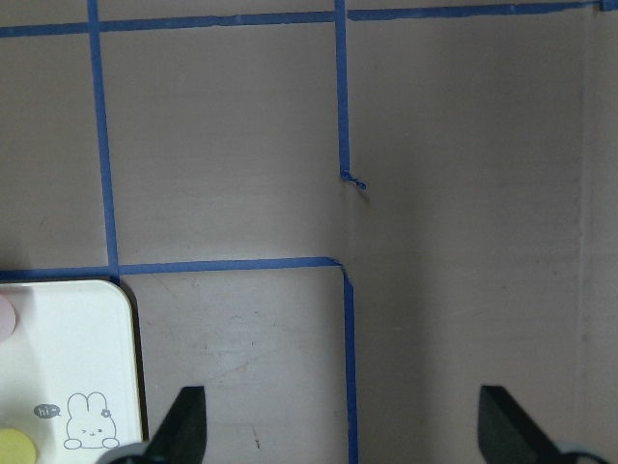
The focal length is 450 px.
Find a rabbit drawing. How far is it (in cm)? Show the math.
Pixel: (91, 427)
Endpoints: (69, 421), (112, 420)
Span in pixels = √((112 - 69)² + (421 - 420)²) = 43 px
Physical span ≈ 4.7 cm
Depth = focal length × physical span / span in pixels = 450 × 4.7 / 43 = 49.2 cm
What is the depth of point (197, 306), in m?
0.463
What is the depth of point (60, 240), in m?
0.456
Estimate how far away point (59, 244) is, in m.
0.457
